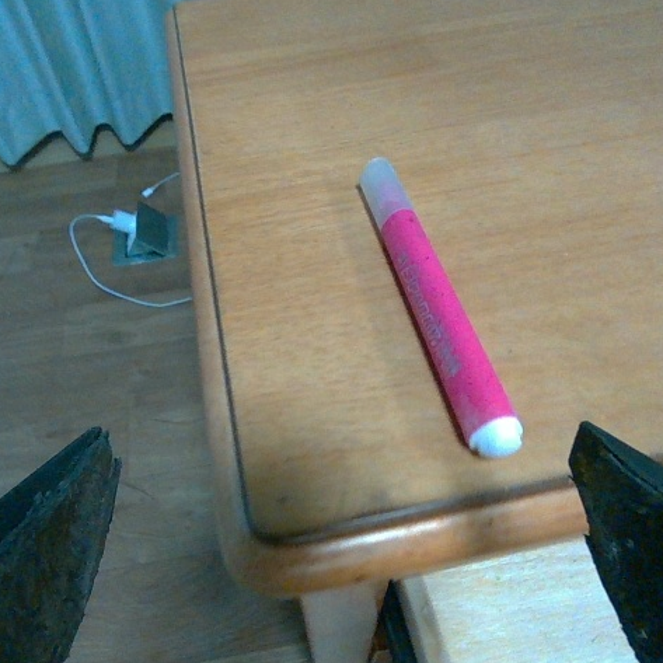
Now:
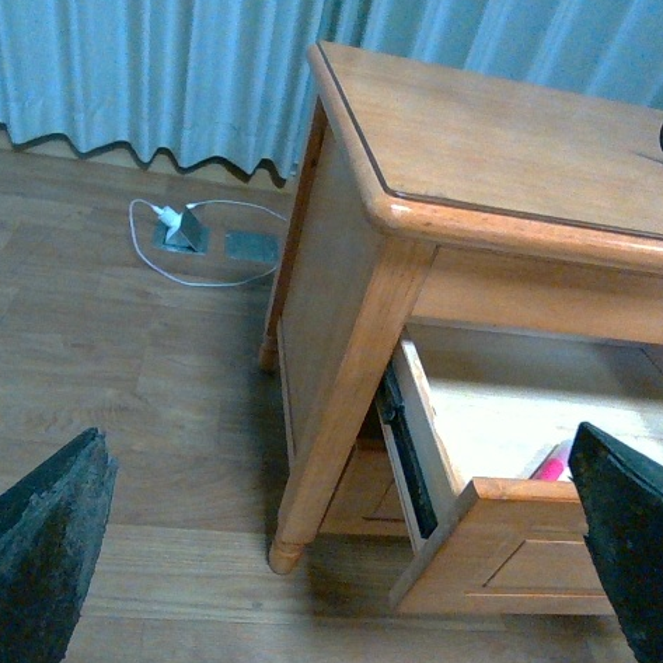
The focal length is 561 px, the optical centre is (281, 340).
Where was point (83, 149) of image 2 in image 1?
[10, 160]
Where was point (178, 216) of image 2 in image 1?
[132, 217]
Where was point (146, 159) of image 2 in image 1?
[83, 147]
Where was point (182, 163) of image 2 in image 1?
[126, 139]
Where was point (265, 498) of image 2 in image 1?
hidden
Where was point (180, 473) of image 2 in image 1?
[197, 580]
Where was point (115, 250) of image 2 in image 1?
[73, 285]
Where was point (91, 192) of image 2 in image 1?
[34, 212]
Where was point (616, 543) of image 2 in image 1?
on the gripper
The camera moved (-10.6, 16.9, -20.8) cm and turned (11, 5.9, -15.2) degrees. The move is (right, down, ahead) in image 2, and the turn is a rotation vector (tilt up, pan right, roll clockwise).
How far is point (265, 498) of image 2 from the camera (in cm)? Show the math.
In image 1: hidden, so can't triangulate
Estimated depth: about 77.6 cm
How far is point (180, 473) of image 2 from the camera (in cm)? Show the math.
In image 1: (197, 580)
Lens distortion: small
Corrected for the turn = (197, 580) rotated by (-11, -5.9, 15.2) degrees = (40, 684)
Parallax in y = 684 - 473 = 211 px
Pixels from centre = 684 - 340 = 344 px
Depth = (focal length * move down - pixels from centre * move ahead) / parallax = (561 * 16.9 - 344 * (-20.8)) / 211 = (9480.9 - (-7155.2)) / 211 = 16636.1 / 211 = 78.8 cm
